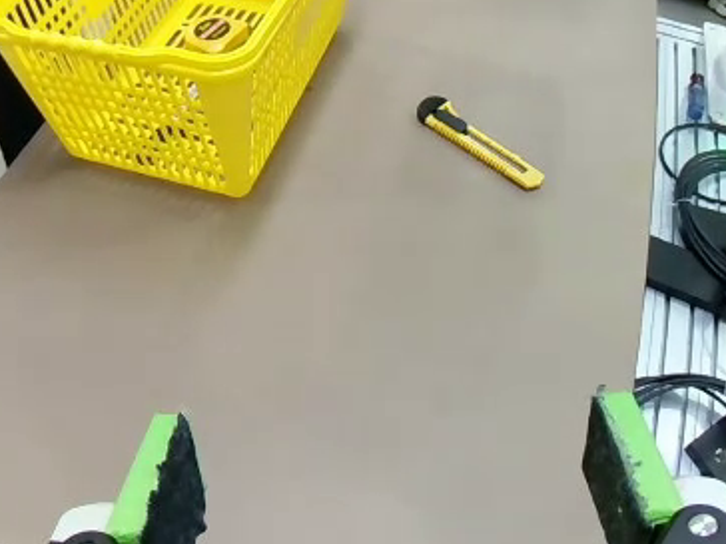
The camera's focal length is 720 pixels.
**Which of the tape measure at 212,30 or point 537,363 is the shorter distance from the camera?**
I'd say point 537,363.

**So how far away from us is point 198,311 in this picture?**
The camera is 56 centimeters from point 198,311.

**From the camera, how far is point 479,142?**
Point 479,142 sits about 66 centimeters away.

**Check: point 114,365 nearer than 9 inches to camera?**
No.

